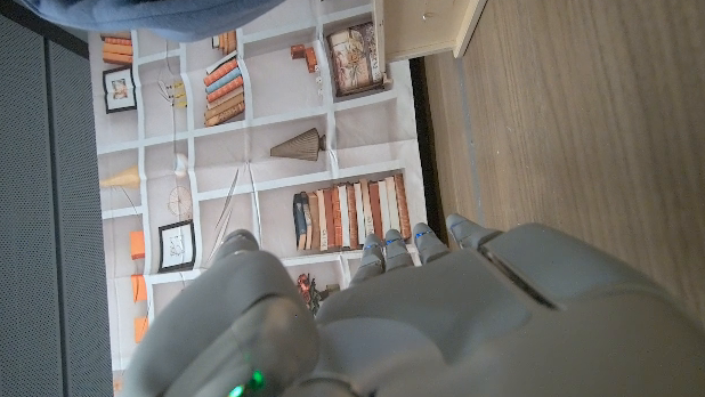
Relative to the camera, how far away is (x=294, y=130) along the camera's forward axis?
60.5cm

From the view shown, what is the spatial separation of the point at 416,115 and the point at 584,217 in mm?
530

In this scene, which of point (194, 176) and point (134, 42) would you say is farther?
point (134, 42)

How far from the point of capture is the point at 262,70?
62.4 cm

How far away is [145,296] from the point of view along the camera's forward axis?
614mm

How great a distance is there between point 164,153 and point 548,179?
773 millimetres

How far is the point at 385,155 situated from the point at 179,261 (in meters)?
0.54

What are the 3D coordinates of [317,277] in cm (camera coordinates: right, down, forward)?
(-7.7, 16.3, 55.6)

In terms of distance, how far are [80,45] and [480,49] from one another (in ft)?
5.68

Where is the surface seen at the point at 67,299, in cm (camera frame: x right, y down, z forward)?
(-121.1, 39.7, 106.7)

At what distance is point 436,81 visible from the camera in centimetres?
49.8

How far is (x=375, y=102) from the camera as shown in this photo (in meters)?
0.58

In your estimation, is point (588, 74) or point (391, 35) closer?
point (588, 74)

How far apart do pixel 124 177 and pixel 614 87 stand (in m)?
0.89

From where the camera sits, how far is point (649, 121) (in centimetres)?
11.5

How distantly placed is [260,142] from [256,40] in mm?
227

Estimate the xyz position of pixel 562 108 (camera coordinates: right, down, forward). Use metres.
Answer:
(0.139, -0.054, 0.168)

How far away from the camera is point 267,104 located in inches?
24.43

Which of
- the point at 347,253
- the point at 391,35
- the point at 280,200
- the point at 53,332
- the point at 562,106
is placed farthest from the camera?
the point at 53,332

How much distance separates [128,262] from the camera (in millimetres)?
630

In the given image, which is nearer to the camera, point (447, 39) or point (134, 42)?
point (447, 39)

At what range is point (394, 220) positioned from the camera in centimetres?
53.7

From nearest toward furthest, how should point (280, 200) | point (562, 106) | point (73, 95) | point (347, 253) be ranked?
1. point (562, 106)
2. point (347, 253)
3. point (280, 200)
4. point (73, 95)
